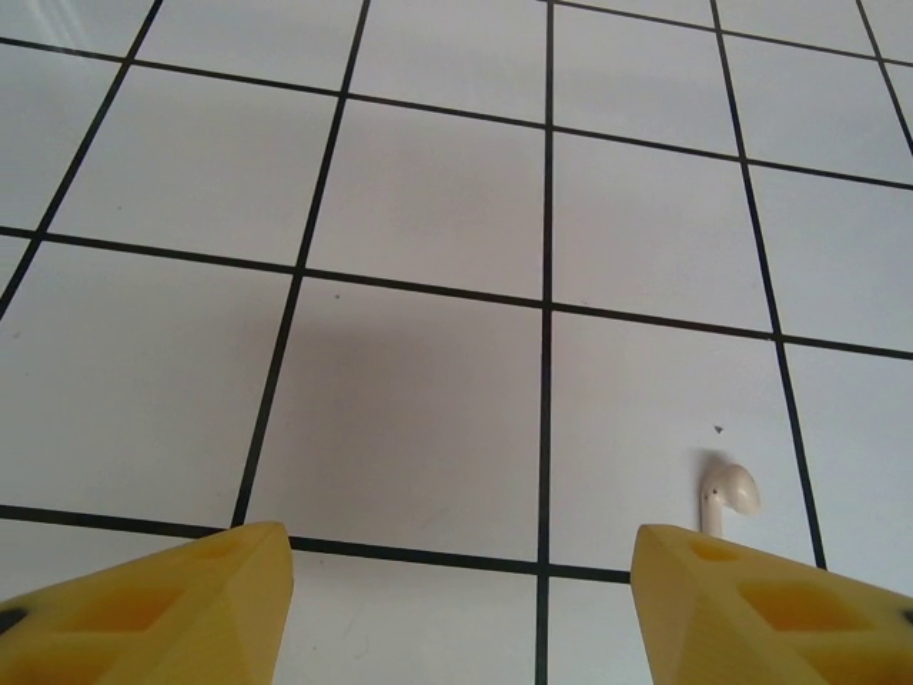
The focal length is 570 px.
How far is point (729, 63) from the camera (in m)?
0.312
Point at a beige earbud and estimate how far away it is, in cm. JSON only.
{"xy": [728, 495], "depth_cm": 19.9}
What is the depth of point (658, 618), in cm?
7.8
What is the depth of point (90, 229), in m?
0.219
